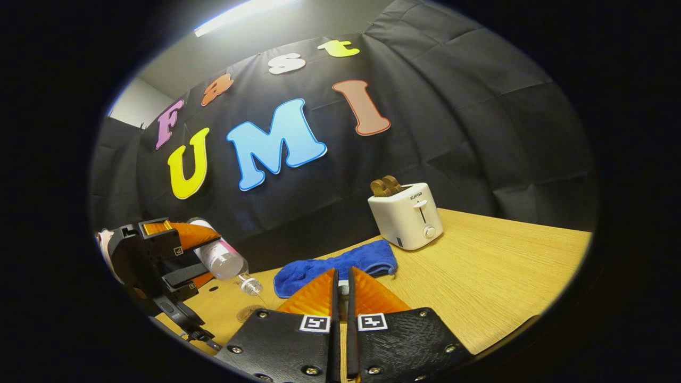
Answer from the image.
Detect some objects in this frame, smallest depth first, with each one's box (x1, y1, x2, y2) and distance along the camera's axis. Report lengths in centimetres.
- blue towel: [273, 239, 397, 298], 34.4 cm
- white toaster: [368, 183, 443, 250], 35.9 cm
- blue letter M: [227, 98, 327, 191], 58.8 cm
- brown letter I: [332, 80, 391, 136], 62.4 cm

